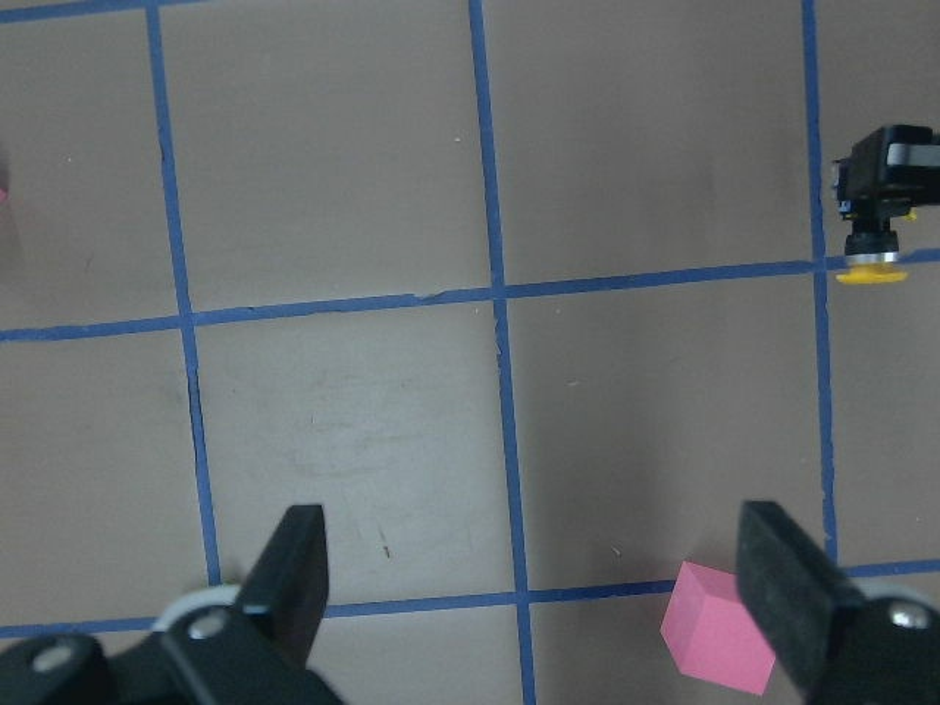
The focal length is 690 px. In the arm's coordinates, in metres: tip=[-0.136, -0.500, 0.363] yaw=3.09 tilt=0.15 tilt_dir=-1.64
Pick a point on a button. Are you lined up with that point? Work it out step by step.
Button: at (876, 250)
Spot straight below the gripper: (508, 374)
Offset right in the picture ≈ 0.193 m
Offset up in the picture ≈ 0.076 m
Picture right, in the arm's axes = (cos(yaw), sin(yaw)) = (cos(3.09), sin(3.09)) = (-0.999, 0.052)
Picture up, in the arm's axes = (-sin(yaw), cos(yaw)) = (-0.052, -0.999)
Move = offset right × picture right + offset up × picture up = 0.193 × (-0.999, 0.052) + 0.076 × (-0.052, -0.999) = (-0.197, -0.066) m
Goal = tip + move = (-0.136, -0.500) + (-0.197, -0.066) = (-0.333, -0.566) m
Length of the move = √((-0.197)² + (-0.066)²) = 0.208 m
Lined up (within 0.02 m)? 0.208 ≥ 0.02, so no
